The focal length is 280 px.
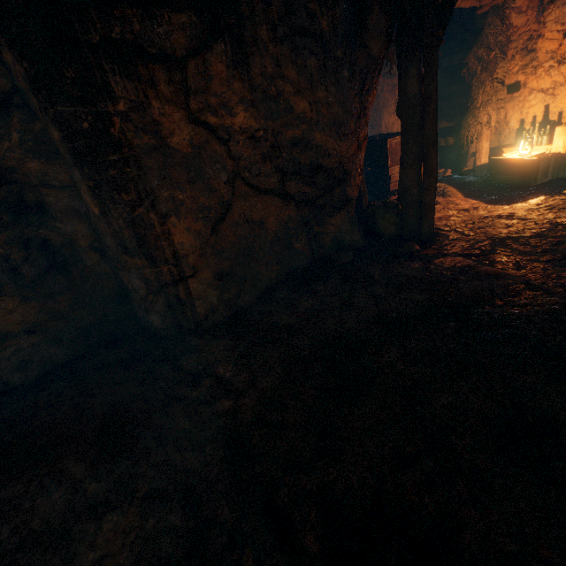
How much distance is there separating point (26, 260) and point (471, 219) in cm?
770

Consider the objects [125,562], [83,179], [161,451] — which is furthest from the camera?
[83,179]

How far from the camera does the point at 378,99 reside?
34.7 feet

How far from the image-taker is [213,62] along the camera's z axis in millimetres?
3256

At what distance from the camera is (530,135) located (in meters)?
6.35

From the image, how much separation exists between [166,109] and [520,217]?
5859 millimetres

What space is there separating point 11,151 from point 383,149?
7.37 meters

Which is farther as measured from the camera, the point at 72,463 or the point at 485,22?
the point at 485,22

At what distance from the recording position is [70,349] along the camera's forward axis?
431cm

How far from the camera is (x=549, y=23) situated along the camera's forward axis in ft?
19.3

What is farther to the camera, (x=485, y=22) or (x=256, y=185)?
(x=485, y=22)

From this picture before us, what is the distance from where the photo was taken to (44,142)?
3895mm

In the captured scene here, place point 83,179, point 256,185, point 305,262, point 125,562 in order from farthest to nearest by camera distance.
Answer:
1. point 305,262
2. point 256,185
3. point 83,179
4. point 125,562

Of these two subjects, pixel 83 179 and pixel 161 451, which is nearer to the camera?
pixel 161 451

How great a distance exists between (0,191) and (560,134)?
10.3m

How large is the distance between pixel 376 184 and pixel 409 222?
3.69 meters

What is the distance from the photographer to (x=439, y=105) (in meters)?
8.50

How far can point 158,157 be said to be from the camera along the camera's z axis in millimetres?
3355

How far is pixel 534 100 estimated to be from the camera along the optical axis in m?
6.83

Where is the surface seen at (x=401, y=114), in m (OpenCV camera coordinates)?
(1.81, -2.58, 4.33)

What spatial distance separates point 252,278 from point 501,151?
850 centimetres

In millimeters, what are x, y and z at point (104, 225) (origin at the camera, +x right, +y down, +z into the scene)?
(-2197, -703, 3488)

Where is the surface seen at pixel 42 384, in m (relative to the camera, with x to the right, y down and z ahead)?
(-3.27, 1.38, 3.85)
